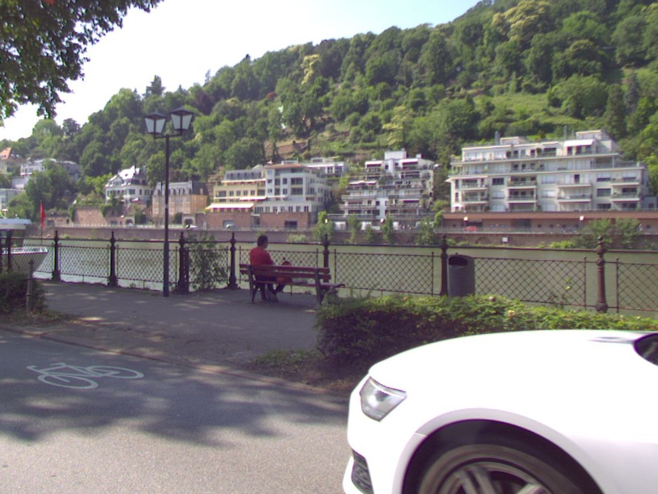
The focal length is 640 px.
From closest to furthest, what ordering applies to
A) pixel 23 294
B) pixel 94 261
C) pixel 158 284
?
pixel 23 294 < pixel 158 284 < pixel 94 261

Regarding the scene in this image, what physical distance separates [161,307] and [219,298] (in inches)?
67.6

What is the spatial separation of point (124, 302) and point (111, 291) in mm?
2080

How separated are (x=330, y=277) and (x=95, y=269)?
6.65 meters

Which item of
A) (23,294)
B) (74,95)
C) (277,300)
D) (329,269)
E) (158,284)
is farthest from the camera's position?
(74,95)

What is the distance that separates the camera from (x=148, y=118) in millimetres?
12857

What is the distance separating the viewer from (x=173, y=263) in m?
13.4

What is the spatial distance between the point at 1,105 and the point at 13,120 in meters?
0.83

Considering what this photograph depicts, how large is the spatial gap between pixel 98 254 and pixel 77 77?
7862 millimetres

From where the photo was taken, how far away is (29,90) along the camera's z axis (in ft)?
70.6

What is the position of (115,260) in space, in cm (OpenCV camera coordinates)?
(-494, 33, 1431)

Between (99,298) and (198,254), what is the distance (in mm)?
2707

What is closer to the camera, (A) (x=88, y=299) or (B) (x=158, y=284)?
(A) (x=88, y=299)

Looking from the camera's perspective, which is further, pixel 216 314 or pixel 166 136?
pixel 166 136

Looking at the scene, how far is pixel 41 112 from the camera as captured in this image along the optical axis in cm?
2228

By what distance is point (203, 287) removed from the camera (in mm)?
14769

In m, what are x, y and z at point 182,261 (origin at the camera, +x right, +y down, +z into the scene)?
(-3.33, 0.35, 14.31)

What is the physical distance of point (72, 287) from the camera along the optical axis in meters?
15.0

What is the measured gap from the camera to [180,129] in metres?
12.6

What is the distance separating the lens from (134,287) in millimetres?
14186

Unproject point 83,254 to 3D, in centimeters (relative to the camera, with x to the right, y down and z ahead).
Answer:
(-602, 21, 1501)

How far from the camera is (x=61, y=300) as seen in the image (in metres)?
12.5

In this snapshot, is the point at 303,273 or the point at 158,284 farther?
the point at 158,284
